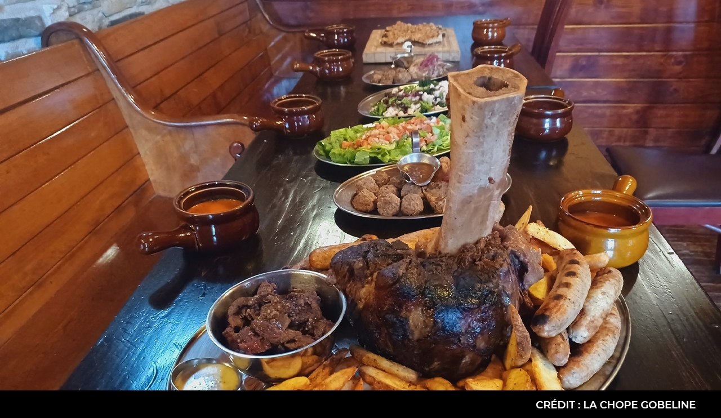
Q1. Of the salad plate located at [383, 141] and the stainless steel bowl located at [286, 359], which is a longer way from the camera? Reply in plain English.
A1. The salad plate, it's more distant.

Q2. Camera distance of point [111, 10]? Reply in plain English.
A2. It's about 133.4 cm away.

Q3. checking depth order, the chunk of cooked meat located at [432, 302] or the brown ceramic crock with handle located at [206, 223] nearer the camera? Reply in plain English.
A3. the chunk of cooked meat

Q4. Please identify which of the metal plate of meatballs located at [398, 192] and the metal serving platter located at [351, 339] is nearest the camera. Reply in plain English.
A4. The metal serving platter sits closer.

